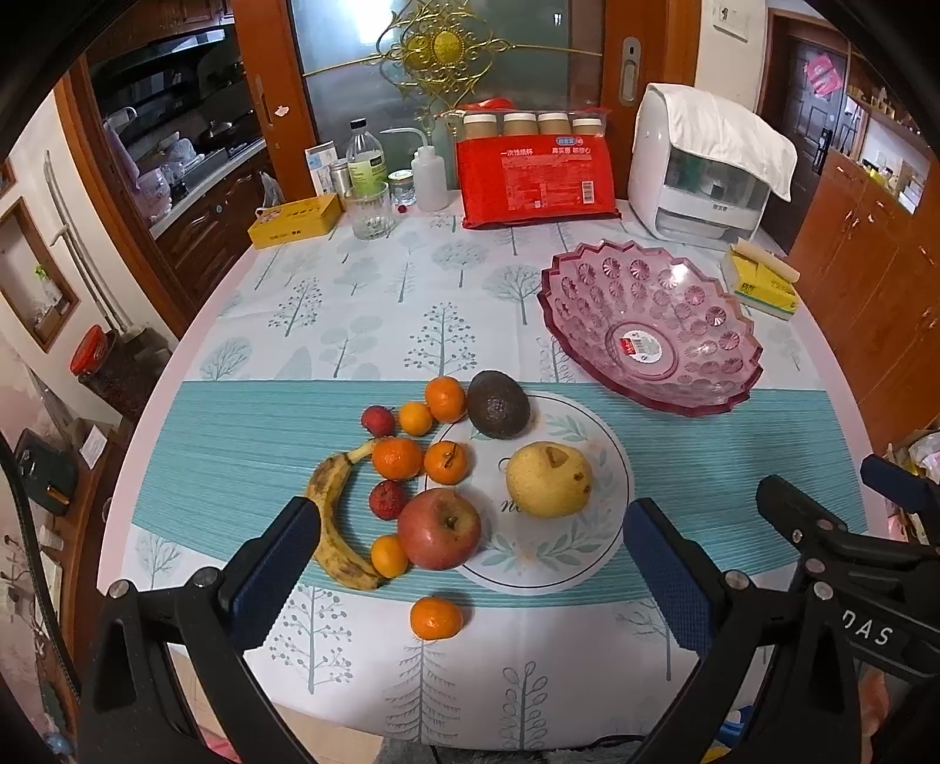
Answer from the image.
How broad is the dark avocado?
61 mm
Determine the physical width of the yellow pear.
69 mm
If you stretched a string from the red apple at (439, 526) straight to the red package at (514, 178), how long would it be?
522 mm
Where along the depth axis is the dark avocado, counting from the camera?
317 mm
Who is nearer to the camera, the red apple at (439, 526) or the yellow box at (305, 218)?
the red apple
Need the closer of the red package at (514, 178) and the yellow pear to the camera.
the yellow pear
